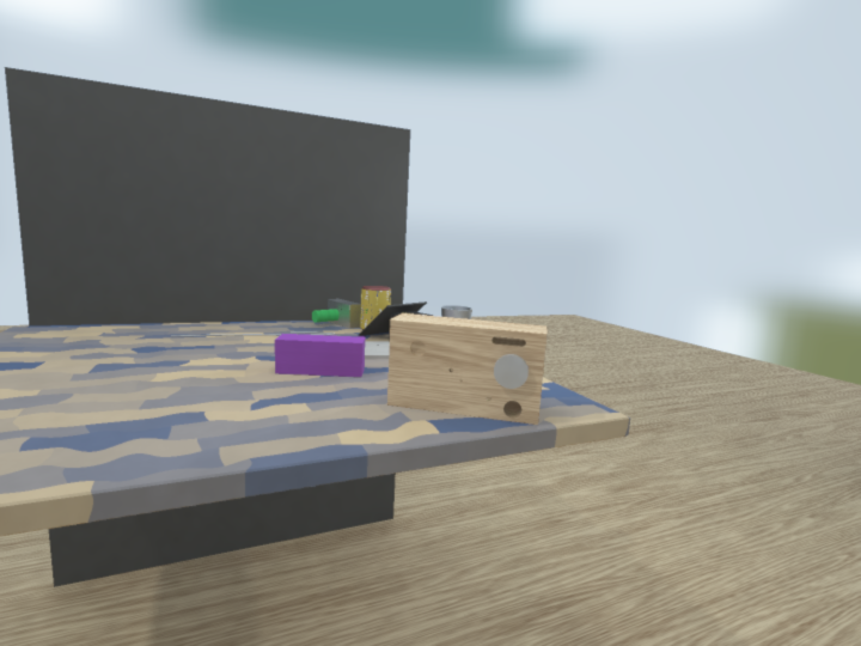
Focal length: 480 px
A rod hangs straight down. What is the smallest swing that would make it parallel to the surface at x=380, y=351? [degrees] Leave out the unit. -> 88
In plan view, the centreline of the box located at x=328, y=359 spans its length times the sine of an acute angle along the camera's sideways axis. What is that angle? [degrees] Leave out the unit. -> 87
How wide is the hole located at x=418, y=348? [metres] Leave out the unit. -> 0.022
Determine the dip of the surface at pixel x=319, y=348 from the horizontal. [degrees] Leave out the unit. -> 90
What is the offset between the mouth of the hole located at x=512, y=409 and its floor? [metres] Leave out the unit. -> 0.027
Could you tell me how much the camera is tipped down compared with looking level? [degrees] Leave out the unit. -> 10
